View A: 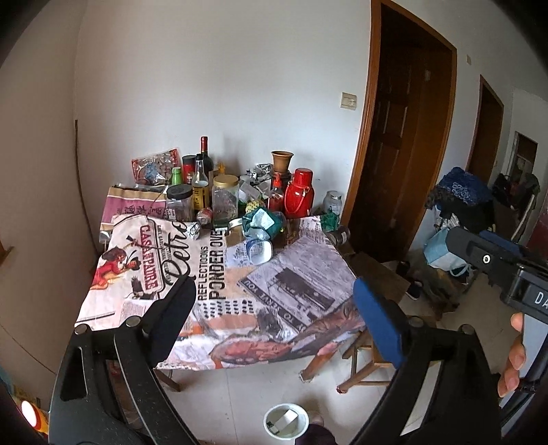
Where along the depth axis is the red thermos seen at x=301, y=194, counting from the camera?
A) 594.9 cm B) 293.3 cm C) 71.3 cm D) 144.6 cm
C
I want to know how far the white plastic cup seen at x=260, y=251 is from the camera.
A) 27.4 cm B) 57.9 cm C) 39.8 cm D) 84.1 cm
B
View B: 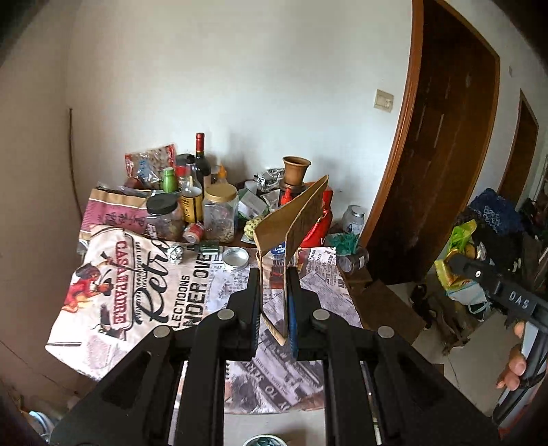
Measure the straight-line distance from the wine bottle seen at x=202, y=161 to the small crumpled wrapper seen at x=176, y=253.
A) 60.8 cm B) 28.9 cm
B
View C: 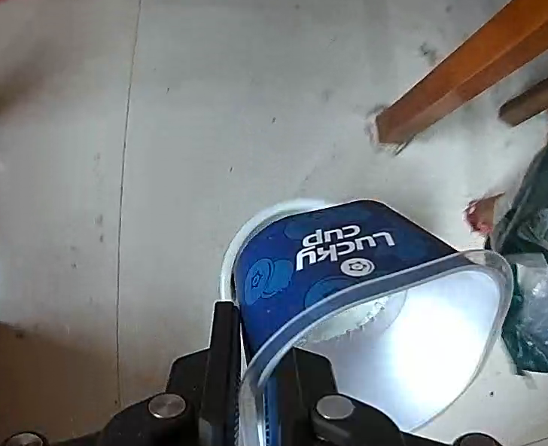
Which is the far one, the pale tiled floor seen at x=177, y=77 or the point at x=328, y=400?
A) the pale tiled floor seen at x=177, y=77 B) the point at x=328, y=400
A
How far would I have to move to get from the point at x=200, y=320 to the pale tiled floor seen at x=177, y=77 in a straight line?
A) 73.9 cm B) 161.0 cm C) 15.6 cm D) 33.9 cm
D
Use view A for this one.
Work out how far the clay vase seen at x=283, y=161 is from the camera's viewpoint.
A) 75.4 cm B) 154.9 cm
A
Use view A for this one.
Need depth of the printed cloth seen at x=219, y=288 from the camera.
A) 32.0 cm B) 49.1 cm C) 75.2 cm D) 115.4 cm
B
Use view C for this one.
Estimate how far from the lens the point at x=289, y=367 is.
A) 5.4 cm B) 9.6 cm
B
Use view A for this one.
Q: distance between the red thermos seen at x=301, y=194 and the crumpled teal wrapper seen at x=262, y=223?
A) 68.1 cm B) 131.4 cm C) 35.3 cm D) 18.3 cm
D
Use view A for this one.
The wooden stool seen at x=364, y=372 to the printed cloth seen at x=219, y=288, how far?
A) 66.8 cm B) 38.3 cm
A
